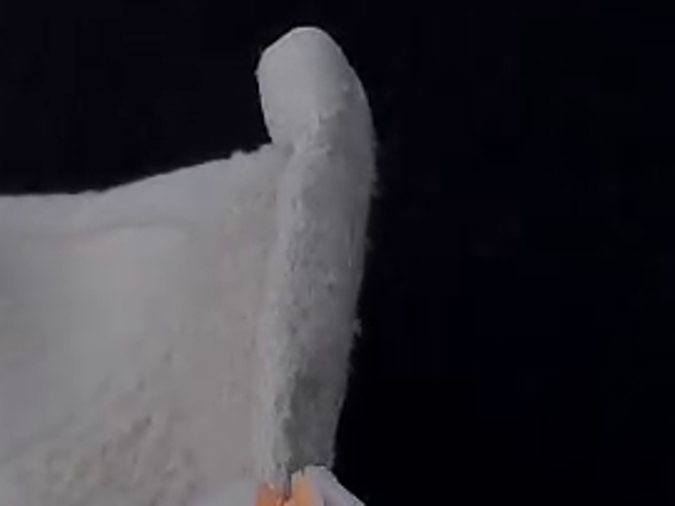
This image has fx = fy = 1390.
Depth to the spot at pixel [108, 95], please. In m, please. 0.268 meters
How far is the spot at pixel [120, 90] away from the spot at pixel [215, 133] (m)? 0.028 meters
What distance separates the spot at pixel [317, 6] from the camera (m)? 0.256 meters
